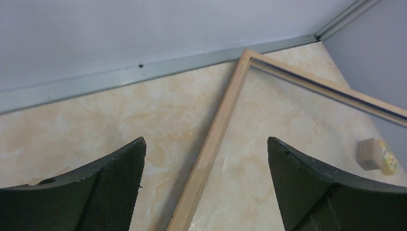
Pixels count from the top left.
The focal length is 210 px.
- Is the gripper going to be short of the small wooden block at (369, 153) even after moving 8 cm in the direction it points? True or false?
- True.
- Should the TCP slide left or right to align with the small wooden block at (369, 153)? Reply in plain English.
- In this image, the small wooden block at (369, 153) sits on the gripper's right.
